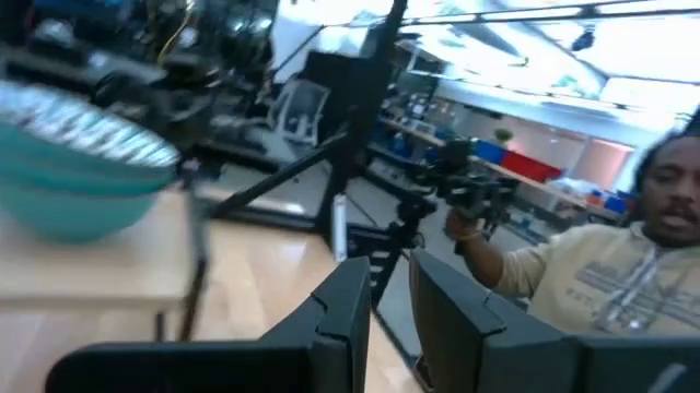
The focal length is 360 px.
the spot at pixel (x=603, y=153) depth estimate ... 4.155 m.
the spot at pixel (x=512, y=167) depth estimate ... 4.002 m.
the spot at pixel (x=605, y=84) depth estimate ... 4.404 m.
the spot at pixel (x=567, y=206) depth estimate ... 3.645 m.
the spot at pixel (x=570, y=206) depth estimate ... 3.625 m.
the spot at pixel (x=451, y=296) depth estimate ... 0.073 m.
